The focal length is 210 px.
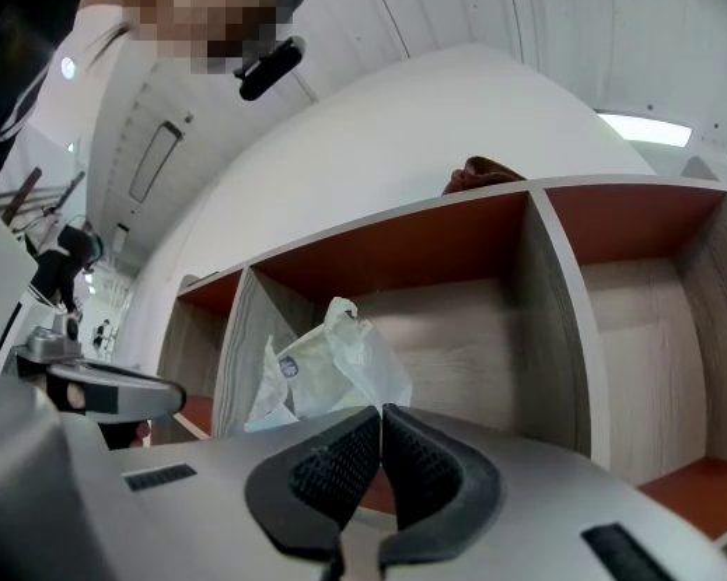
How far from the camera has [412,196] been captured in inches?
14.35

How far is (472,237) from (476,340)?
12.1 cm

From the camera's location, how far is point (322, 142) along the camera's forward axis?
69.5 cm

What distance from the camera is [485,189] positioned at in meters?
0.14

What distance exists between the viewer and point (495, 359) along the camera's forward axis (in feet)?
0.68

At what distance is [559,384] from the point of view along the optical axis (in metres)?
0.10

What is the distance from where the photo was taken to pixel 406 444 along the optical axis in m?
0.08

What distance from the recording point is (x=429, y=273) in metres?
0.25

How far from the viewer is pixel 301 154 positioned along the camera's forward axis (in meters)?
0.73

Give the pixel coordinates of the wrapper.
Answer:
[328, 366]

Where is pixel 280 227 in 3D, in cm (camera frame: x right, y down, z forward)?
(-22.0, -16.7, 53.8)

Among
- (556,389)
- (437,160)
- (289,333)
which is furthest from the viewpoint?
(437,160)

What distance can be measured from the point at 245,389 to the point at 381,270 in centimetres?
21.7

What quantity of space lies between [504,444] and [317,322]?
0.32m

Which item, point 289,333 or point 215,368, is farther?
point 215,368

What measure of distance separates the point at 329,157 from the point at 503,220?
60.6cm

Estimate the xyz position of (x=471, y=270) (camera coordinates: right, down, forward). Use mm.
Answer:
(128, -24, 234)

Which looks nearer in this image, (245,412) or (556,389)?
(556,389)
